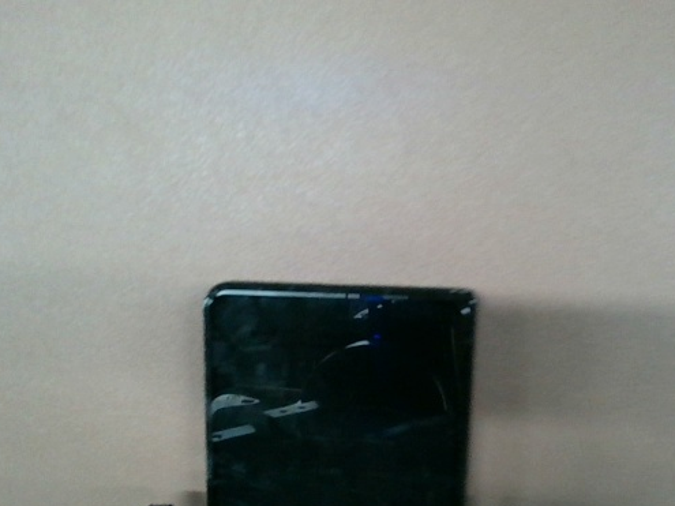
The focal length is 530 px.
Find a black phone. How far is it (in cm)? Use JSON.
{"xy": [337, 385], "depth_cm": 14.0}
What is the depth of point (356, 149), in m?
0.138
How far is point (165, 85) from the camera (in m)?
0.137
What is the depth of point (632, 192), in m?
0.137
